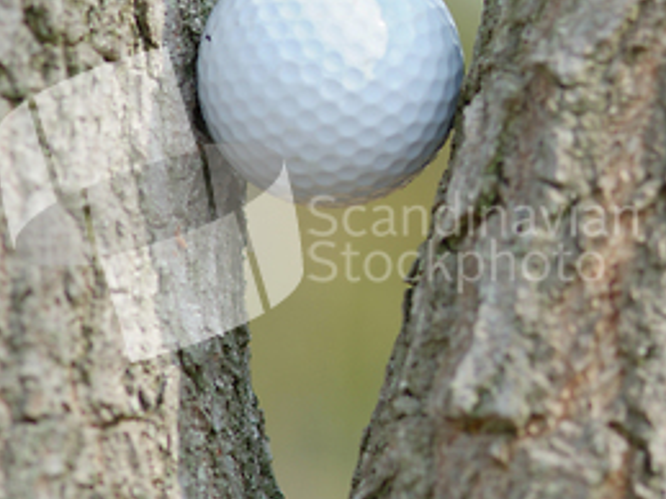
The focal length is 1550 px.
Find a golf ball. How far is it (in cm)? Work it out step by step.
Position in the image: (330, 70)
Endpoints: (199, 75), (461, 65)
Size in pixels = √((461 − 199)² + (75 − 65)²) = 262 px
Physical size ≈ 4.3 cm
Depth = focal length × physical size ÷ size in pixels = 1550 × 4.3 ÷ 262 = 25.4 cm
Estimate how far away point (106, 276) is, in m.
0.221
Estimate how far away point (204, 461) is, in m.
0.234
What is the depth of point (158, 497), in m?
0.222
